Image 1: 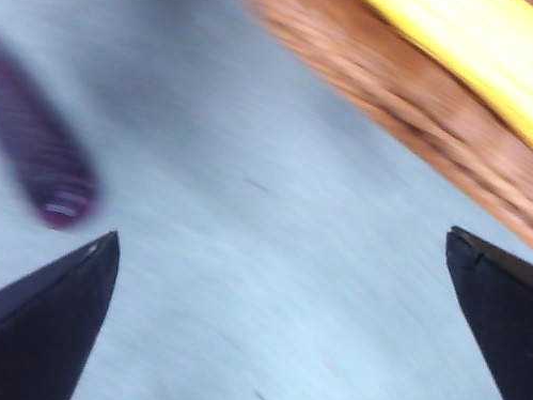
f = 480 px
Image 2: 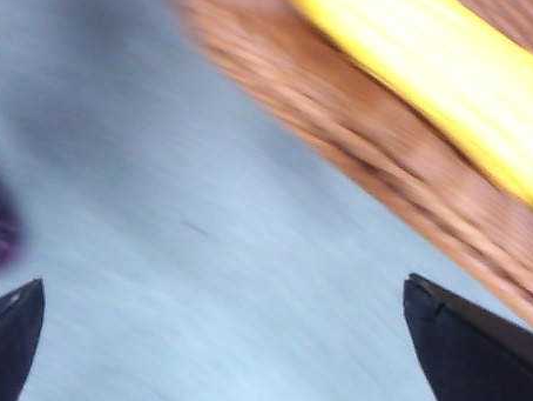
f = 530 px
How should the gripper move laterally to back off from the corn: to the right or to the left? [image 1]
left
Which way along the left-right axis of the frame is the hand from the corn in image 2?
left
